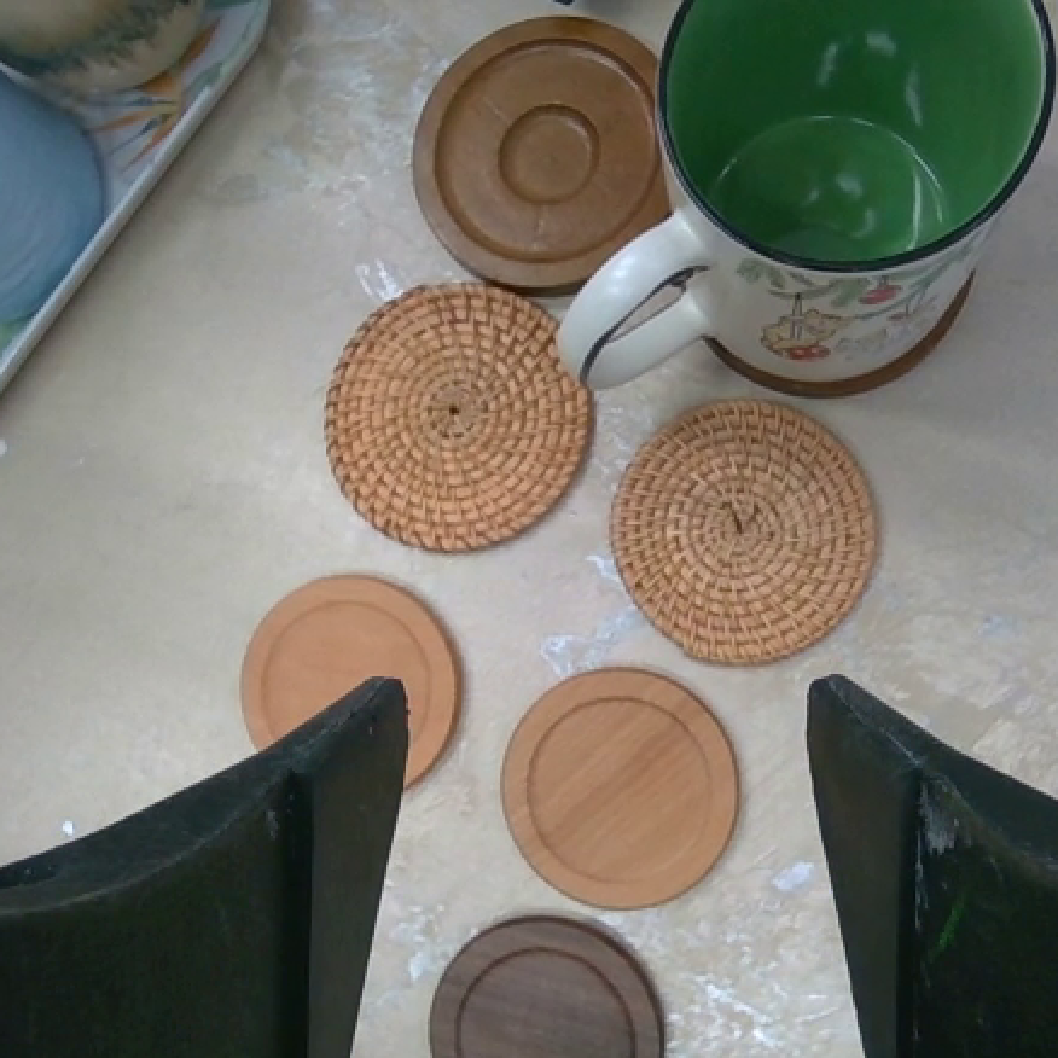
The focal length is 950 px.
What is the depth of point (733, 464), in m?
0.357
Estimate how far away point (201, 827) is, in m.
0.087
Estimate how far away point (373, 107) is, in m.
0.390
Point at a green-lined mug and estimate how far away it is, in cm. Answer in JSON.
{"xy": [851, 143], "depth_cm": 33.5}
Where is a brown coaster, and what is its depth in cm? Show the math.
Location: (460, 421)
Opposite edges: (327, 417), (590, 417)
Size in the image = 590 - 327 = 263 px
Real size ≈ 10.7 cm
Distance = focal length * real size / size in the image = 950 * 10.7 / 263 = 38.7 cm
